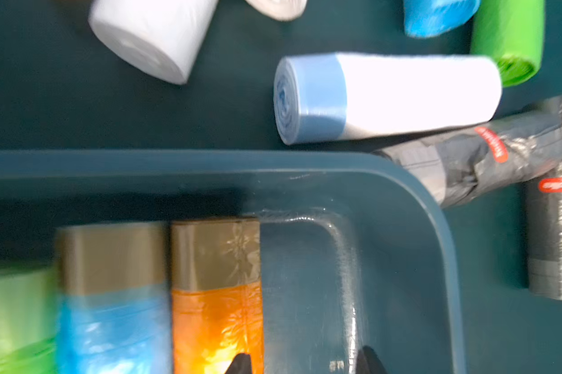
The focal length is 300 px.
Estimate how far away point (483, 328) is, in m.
0.238
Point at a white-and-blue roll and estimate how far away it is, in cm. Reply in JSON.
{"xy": [343, 96], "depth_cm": 15.9}
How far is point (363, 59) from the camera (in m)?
0.168
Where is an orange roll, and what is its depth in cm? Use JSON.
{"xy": [217, 306], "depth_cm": 13.1}
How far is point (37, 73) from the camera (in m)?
0.151
